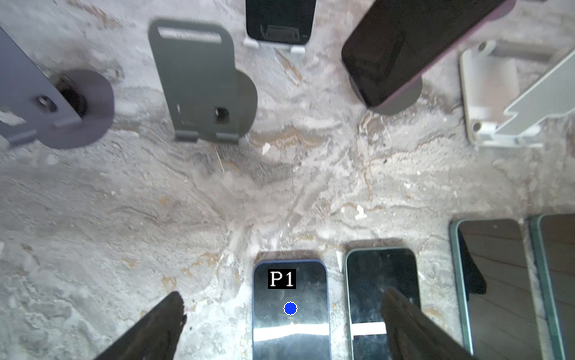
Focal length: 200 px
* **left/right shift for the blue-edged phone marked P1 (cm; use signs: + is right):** +1
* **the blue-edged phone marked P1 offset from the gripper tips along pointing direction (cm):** 6
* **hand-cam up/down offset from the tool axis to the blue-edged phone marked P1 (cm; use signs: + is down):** +10
